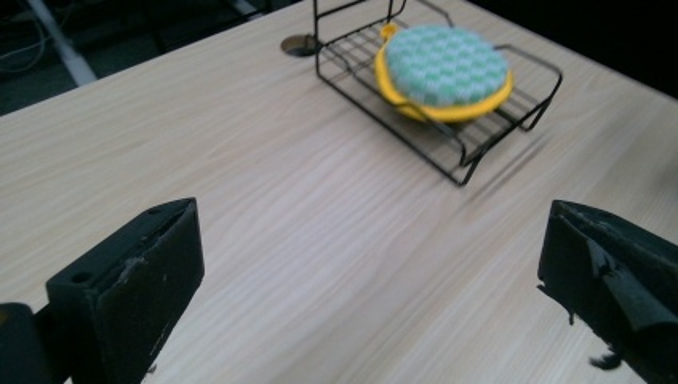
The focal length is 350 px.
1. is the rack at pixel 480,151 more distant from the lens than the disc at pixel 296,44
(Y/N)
N
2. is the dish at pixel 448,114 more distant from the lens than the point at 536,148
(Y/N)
N
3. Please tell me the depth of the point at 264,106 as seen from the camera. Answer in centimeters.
34.4 cm
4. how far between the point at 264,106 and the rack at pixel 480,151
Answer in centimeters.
20.6 cm
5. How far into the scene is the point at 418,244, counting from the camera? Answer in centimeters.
26.0 cm
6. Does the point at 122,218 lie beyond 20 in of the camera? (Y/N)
N
